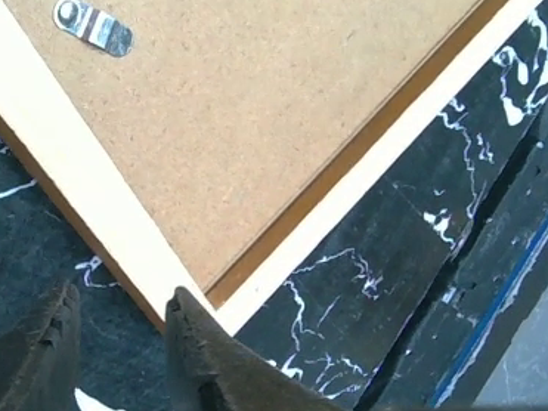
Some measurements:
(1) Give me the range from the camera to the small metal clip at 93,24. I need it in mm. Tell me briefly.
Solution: From the viewpoint of this photo, the small metal clip at 93,24 is 145 mm away.
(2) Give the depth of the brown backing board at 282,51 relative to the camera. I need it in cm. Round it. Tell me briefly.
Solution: The z-distance from the camera to the brown backing board at 282,51 is 19 cm.
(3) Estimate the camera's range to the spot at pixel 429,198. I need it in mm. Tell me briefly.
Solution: The spot at pixel 429,198 appears at a camera distance of 315 mm.
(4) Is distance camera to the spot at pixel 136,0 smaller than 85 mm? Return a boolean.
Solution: false
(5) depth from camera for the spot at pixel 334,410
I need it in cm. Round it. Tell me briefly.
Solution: From the lens, the spot at pixel 334,410 is about 8 cm away.
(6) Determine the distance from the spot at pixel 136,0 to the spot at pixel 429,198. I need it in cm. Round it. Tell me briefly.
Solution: Between the spot at pixel 136,0 and the spot at pixel 429,198, the distance is 20 cm.
